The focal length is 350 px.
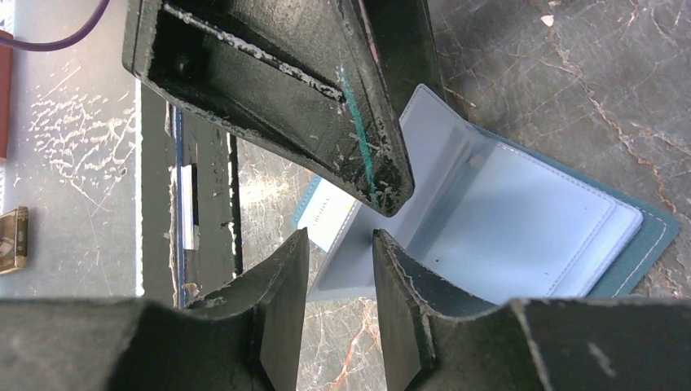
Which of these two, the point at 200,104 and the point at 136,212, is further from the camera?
the point at 136,212

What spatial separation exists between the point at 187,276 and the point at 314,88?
23.8 cm

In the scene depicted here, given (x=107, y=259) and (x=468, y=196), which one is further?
(x=107, y=259)

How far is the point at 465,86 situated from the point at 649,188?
0.090m

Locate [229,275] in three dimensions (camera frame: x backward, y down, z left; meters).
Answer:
(-0.256, 0.058, 0.083)

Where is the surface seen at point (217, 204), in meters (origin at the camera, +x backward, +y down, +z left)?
(-0.270, 0.006, 0.096)

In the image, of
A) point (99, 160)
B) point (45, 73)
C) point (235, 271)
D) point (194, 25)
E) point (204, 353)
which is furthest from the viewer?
point (45, 73)

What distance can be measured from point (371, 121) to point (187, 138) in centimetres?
25.0

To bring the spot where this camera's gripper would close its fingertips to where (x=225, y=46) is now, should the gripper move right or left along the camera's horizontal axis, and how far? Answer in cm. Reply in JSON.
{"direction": "left", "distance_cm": 3.2}

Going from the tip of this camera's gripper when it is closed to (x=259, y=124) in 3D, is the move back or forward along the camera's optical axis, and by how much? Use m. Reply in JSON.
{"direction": "back", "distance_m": 0.045}

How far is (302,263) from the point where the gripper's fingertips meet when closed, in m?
0.030

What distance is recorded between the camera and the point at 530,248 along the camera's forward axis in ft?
0.491

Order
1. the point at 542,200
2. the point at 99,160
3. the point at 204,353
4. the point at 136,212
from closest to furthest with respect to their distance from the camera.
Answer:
1. the point at 204,353
2. the point at 542,200
3. the point at 136,212
4. the point at 99,160

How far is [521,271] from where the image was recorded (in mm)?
151

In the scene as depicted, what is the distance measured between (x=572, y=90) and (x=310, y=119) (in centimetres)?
12.8

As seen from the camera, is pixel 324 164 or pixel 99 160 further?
pixel 99 160

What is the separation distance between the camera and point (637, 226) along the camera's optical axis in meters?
0.133

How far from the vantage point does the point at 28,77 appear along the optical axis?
49.2 cm

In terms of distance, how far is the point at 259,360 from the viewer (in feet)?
0.207

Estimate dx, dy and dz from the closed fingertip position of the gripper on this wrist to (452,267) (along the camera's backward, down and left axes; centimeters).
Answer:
(-1.7, 1.7, -5.3)

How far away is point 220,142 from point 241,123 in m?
0.188

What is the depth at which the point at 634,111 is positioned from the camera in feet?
0.472

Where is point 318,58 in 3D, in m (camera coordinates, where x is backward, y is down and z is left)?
(-0.091, -0.036, 0.007)

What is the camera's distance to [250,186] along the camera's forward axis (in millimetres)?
254

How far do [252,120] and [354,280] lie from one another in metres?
0.087

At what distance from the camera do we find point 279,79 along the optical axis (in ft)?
0.318

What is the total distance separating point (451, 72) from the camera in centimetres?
18.5
